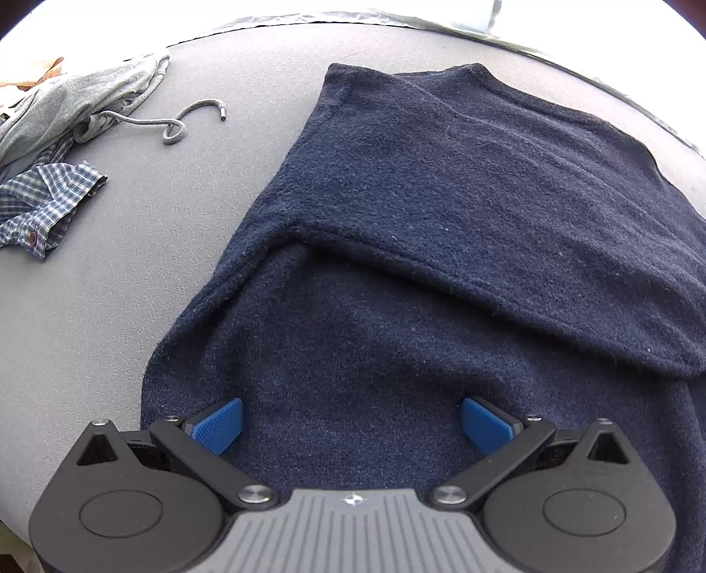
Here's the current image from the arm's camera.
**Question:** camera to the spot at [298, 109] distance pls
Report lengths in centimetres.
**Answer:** 24.8 cm

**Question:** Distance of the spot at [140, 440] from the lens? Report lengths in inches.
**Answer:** 3.2 in

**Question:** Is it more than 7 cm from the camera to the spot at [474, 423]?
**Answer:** Yes

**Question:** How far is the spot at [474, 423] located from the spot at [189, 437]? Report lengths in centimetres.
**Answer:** 10.4 cm

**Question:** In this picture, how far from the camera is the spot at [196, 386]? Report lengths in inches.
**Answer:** 5.5 in

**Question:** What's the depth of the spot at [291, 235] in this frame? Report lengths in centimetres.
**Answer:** 15.0 cm

